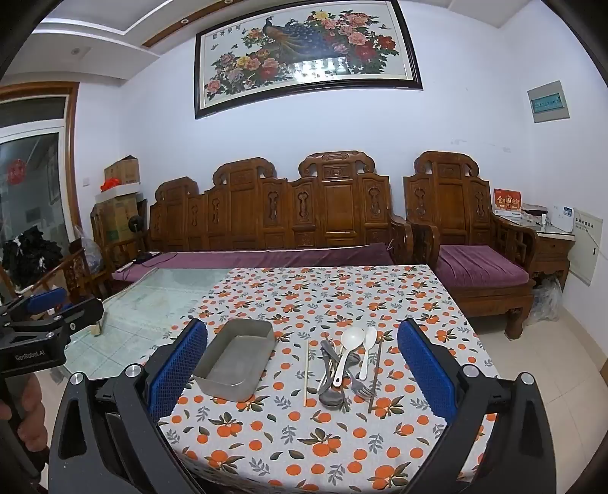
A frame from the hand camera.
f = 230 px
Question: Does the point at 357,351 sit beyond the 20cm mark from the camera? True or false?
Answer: true

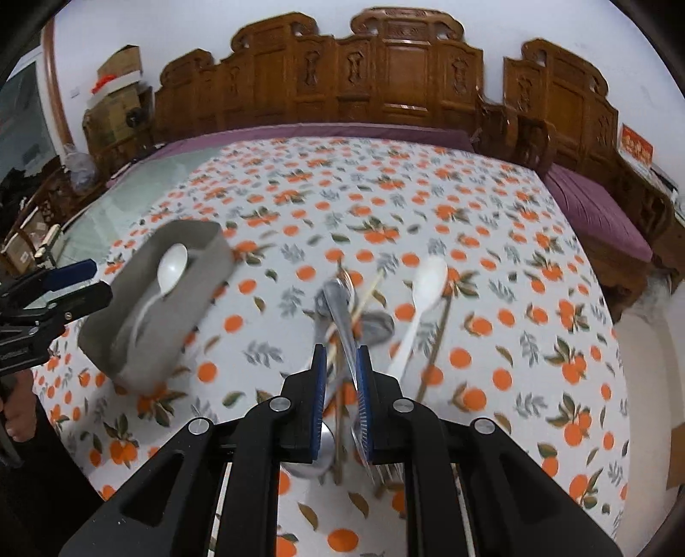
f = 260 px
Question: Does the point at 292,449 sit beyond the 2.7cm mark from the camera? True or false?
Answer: true

